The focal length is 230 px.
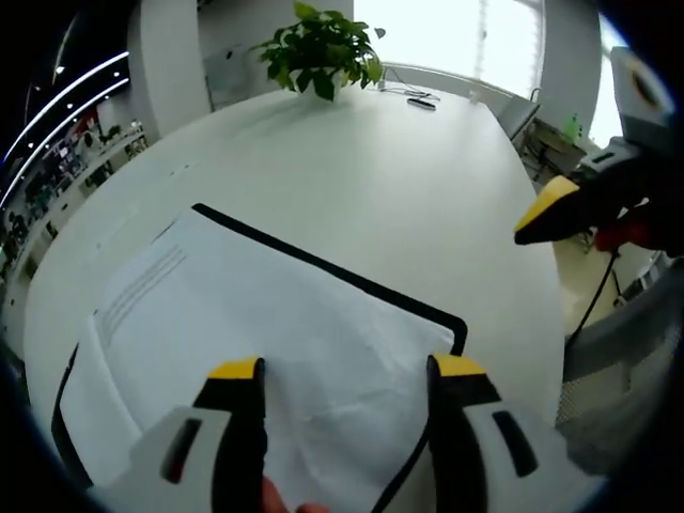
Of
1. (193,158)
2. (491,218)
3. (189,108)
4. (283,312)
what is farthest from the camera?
(189,108)

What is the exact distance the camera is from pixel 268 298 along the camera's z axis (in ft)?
0.481

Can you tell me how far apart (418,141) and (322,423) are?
424 millimetres

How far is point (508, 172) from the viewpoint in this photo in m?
0.306

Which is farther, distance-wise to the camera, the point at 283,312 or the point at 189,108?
the point at 189,108

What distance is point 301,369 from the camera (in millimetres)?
115

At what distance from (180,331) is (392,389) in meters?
0.149

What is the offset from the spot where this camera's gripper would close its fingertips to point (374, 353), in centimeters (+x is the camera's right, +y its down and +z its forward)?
(1.4, -0.3, 0.4)

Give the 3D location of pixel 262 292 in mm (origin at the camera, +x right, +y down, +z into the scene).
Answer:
(-58, 25, 150)

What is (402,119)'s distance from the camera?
46.5cm

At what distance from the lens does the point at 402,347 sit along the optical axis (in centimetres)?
12.0

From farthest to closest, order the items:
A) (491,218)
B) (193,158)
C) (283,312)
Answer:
1. (193,158)
2. (491,218)
3. (283,312)

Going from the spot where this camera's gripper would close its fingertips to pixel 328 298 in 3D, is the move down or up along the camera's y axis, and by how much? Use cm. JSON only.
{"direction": "up", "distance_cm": 3.1}

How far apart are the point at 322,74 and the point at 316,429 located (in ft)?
2.211

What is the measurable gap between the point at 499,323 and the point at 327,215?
18.1cm

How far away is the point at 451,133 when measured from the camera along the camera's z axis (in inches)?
16.48

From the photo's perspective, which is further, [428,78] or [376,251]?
[428,78]

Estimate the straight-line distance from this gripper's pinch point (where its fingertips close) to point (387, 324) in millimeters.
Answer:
32

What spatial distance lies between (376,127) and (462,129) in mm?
252

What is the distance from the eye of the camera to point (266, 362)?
11.7 centimetres

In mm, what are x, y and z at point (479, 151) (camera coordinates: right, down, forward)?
(271, -211, 357)

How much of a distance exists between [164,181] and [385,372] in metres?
0.463

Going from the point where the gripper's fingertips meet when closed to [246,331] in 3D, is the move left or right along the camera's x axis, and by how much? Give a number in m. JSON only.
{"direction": "left", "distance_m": 0.067}

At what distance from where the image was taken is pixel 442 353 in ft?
0.384

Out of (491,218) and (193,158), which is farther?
(193,158)

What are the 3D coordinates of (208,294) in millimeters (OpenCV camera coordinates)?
(-103, 29, 148)

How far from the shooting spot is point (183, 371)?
10.7cm
